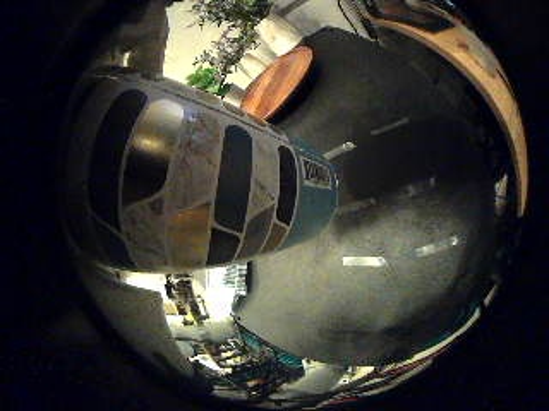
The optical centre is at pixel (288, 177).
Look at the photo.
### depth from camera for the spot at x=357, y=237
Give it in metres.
0.124 metres

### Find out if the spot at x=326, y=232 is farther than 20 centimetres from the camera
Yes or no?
No

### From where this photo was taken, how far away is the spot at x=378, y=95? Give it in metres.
0.145 metres

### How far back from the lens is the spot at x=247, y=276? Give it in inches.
8.3 inches

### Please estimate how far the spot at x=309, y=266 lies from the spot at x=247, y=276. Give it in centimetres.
15.8 centimetres

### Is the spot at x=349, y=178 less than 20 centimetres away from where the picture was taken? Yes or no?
Yes

